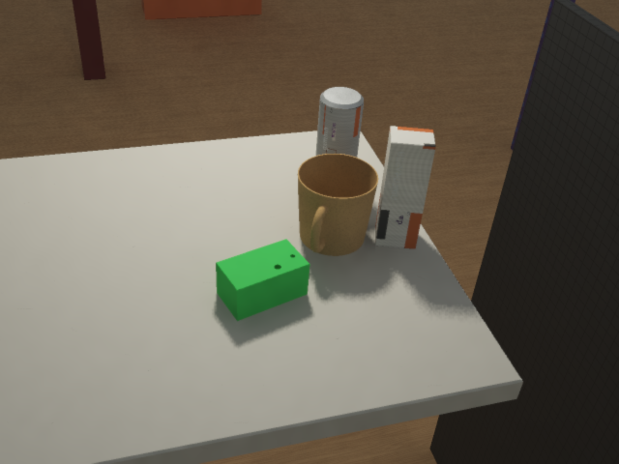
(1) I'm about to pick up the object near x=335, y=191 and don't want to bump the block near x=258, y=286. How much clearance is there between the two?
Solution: roughly 2 cm
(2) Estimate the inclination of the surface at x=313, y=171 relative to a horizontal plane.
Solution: roughly 86 deg
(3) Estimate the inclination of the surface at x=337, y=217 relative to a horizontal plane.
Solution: roughly 86 deg
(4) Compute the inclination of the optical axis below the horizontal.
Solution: roughly 38 deg
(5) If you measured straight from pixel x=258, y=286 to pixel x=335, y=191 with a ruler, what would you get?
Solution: roughly 20 cm
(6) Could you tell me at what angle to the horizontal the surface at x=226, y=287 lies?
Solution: roughly 90 deg
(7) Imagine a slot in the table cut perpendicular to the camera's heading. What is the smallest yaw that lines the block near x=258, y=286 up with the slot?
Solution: roughly 32 deg
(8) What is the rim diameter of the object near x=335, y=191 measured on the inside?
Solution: roughly 9 cm
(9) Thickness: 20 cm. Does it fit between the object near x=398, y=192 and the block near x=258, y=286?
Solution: no
